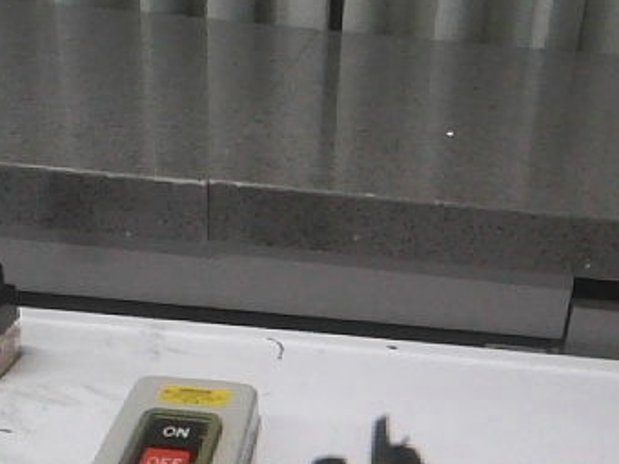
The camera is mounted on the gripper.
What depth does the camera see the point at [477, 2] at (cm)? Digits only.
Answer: 108.7
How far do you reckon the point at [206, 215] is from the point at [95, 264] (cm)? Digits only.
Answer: 8.6
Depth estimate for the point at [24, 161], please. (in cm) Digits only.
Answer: 53.7
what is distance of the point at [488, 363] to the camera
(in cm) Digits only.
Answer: 53.1
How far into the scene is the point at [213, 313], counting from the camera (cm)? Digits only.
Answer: 57.2
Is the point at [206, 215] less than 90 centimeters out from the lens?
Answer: yes
